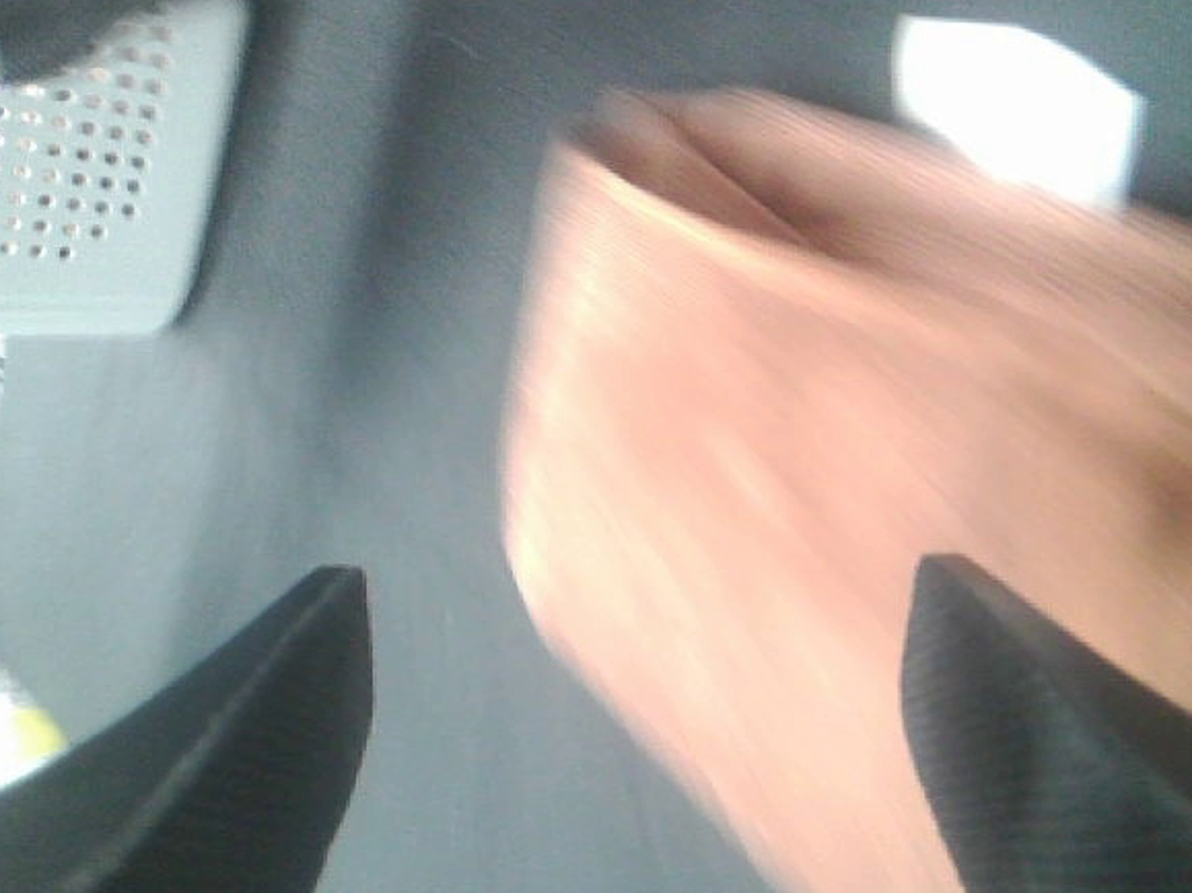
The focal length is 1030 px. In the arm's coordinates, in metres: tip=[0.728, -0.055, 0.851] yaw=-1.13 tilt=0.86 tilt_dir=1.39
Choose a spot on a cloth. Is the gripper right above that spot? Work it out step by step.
Cloth: at (824, 354)
Where the gripper would land: (999, 571)
Offset right in the picture: about -0.038 m
Offset up in the picture: about 0.044 m
Picture right, in the arm's axes = (cos(yaw), sin(yaw)) = (cos(-1.13), sin(-1.13)) = (0.427, -0.904)
Picture up, in the arm's axes = (-sin(yaw), cos(yaw)) = (0.904, 0.427)
Move = offset right * picture right + offset up * picture up = -0.038 * (0.427, -0.904) + 0.044 * (0.904, 0.427) = (0.024, 0.053) m
Target = tip + move = (0.728, -0.055) + (0.024, 0.053) = (0.752, -0.002) m
Distance to move = sqrt(0.024^2 + 0.053^2) = 0.058 m
Lined up (within 0.02 m)? 0.058 >= 0.02, so no
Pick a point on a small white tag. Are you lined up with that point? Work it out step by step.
Small white tag: at (1026, 108)
Where the gripper would land: (999, 571)
Offset right in the picture: about 0.009 m
Offset up in the picture: about 0.089 m
Picture right, in the arm's axes = (cos(yaw), sin(yaw)) = (cos(-1.13), sin(-1.13)) = (0.427, -0.904)
Picture up, in the arm's axes = (-sin(yaw), cos(yaw)) = (0.904, 0.427)
Move = offset right * picture right + offset up * picture up = 0.009 * (0.427, -0.904) + 0.089 * (0.904, 0.427) = (0.084, 0.030) m
Target = tip + move = (0.728, -0.055) + (0.084, 0.030) = (0.812, -0.025) m
Distance to move = sqrt(0.084^2 + 0.030^2) = 0.089 m
Lined up (within 0.02 m)? 0.089 >= 0.02, so no
